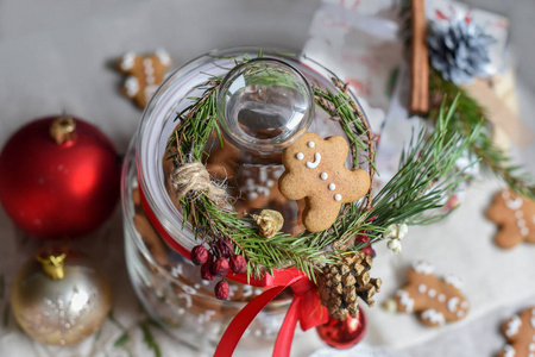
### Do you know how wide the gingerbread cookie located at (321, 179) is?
The true width of the gingerbread cookie located at (321, 179) is 1.9 in.

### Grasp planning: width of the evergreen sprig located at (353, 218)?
The breadth of the evergreen sprig located at (353, 218) is about 4.2 in.

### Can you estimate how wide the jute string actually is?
Side to side, the width of the jute string is about 0.8 in.

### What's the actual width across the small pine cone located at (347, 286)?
In reality, the small pine cone located at (347, 286) is 1.3 in wide.

